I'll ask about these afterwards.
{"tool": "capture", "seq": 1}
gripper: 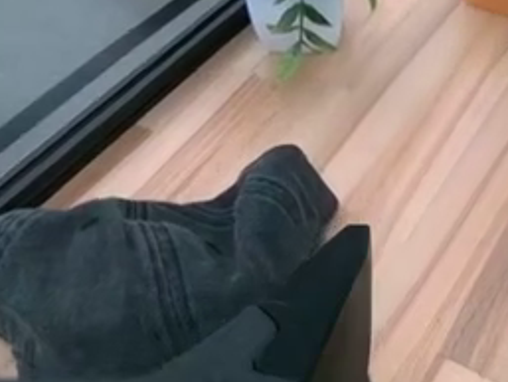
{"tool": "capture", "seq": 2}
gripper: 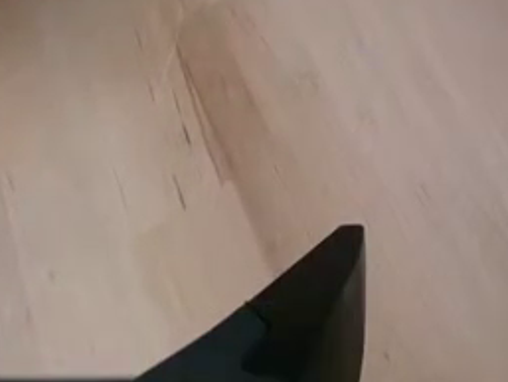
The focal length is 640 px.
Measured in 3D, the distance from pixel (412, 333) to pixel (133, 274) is 10.6 cm.
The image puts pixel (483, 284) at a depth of 18.5 cm.
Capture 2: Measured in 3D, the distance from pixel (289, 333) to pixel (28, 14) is 27.8 cm.
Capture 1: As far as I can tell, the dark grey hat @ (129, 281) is 29.8 cm from the camera.
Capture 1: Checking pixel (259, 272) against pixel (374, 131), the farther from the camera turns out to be pixel (374, 131).
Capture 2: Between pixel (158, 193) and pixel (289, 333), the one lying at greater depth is pixel (158, 193).
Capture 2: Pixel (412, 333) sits 19.2 cm from the camera.
